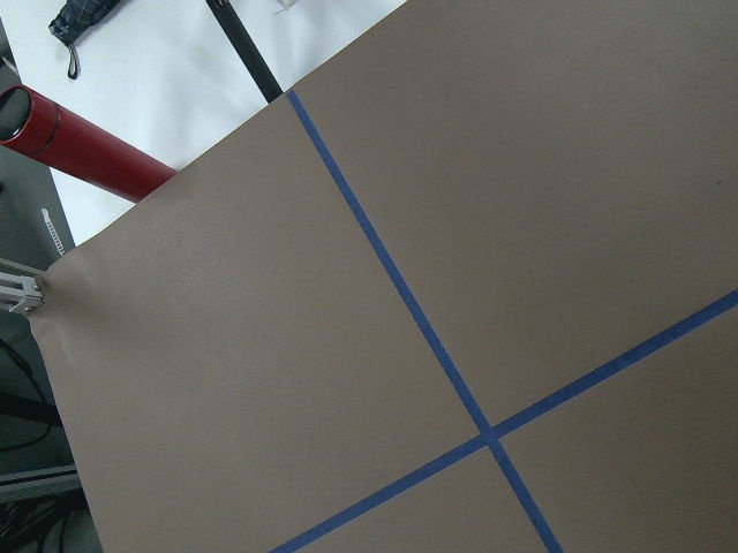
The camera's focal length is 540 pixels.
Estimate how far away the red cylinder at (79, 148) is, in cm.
58.0
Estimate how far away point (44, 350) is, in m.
0.614
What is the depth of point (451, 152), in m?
0.498
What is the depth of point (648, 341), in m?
0.415
